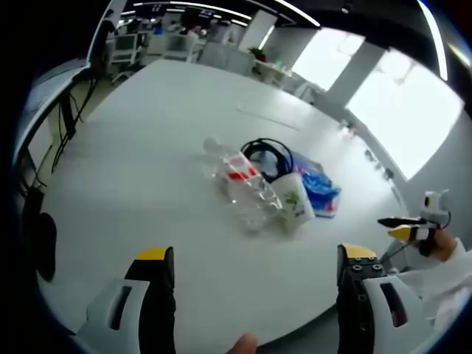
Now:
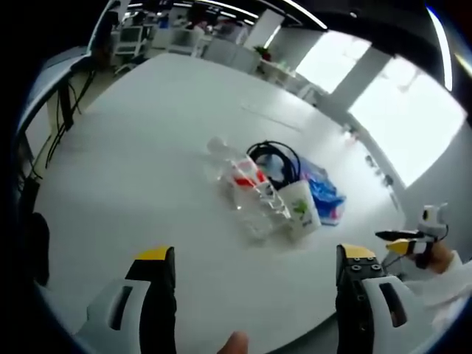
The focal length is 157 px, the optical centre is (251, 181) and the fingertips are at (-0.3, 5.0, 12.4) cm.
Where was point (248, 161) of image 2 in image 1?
[241, 157]
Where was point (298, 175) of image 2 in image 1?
[291, 169]
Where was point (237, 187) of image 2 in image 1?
[231, 182]
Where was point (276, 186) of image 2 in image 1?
[268, 179]
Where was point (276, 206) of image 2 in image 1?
[267, 198]
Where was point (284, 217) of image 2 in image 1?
[275, 208]
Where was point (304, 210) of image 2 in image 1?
[297, 201]
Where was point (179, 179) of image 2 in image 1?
[177, 178]
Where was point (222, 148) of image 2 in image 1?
[217, 147]
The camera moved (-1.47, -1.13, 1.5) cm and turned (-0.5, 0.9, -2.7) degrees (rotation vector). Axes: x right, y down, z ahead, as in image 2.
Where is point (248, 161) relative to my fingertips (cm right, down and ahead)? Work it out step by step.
In image 1: (241, 157)
Lens distortion: small
Without the rotation = (241, 157) rotated by (0.5, -0.9, 2.7) degrees = (240, 155)
Disparity in x = 240 - 248 = -8 px, too small to triangulate
Estimated depth ≈ 22.6 cm
Right of the camera = (x - centre x) × depth / focal length = (248 - 251) × 22.6 / 157 = -0.4 cm
Down from the camera = (y - centre y) × depth / focal length = (161 - 181) × 22.6 / 157 = -2.9 cm
Offset = (right, down, depth) - fingertips = (-0.4, -2.9, 22.6) - (-0.3, 5.0, 12.4) = (-0.1, -7.9, 10.2) cm
Between the fingers? no
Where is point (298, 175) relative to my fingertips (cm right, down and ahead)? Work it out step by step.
In image 1: (291, 169)
Lens distortion: small
Without the rotation = (291, 169) rotated by (0.5, -0.9, 2.7) degrees = (289, 170)
Disparity in x = 289 - 298 = -9 px, too small to triangulate
Estimated depth ≈ 29.9 cm
Right of the camera ≈ 9.2 cm
Down from the camera ≈ -1.1 cm
Offset = (right, down, depth) - fingertips = (9.2, -1.1, 29.9) - (-0.3, 5.0, 12.4) = (9.5, -6.1, 17.5) cm
Between the fingers? no
